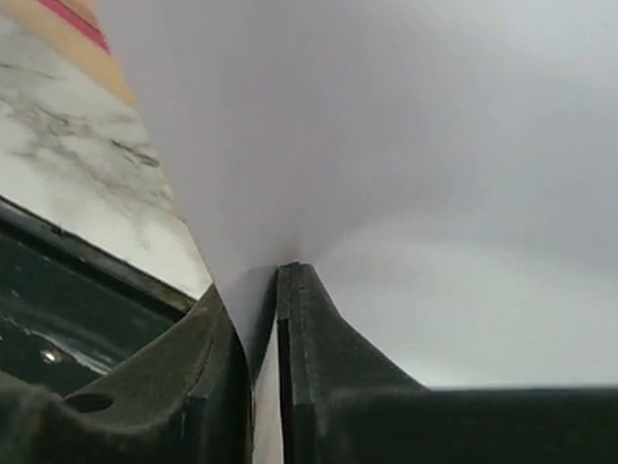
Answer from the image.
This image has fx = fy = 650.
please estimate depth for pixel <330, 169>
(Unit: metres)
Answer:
Close to 0.243 m.
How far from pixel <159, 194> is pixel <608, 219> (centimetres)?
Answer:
Somewhere around 17.6 cm.
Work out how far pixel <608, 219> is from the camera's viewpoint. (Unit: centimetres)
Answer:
22.3 cm.
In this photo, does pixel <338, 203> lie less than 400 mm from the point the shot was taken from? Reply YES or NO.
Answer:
YES
